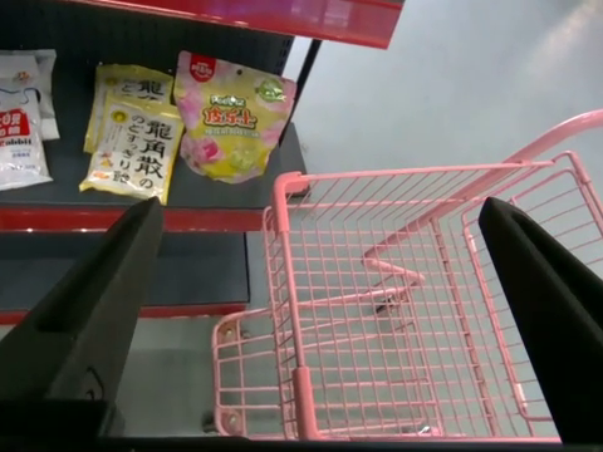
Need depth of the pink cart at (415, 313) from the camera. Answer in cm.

around 121 cm

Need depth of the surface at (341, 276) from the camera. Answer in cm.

around 123 cm

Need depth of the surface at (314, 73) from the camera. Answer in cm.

around 163 cm

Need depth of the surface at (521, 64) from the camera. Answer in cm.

around 199 cm

